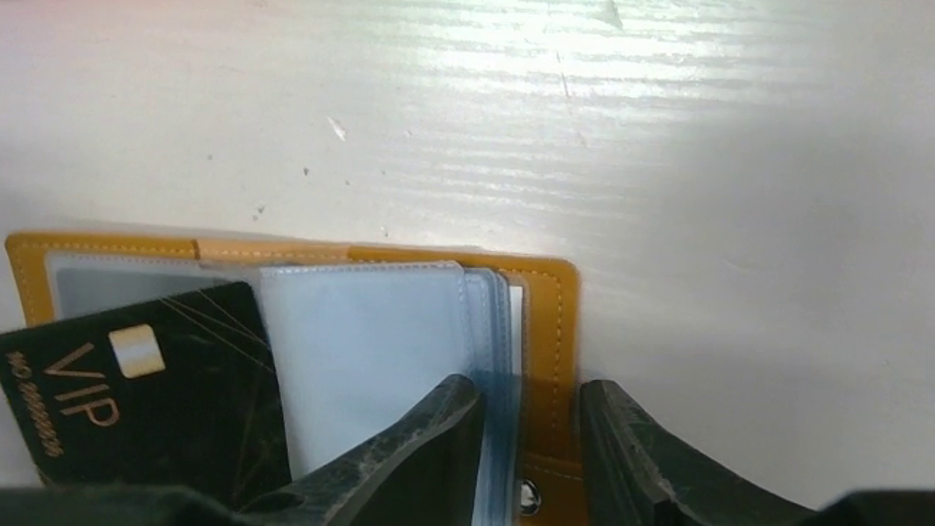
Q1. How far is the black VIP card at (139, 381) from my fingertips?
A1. It measures 3.7 inches.

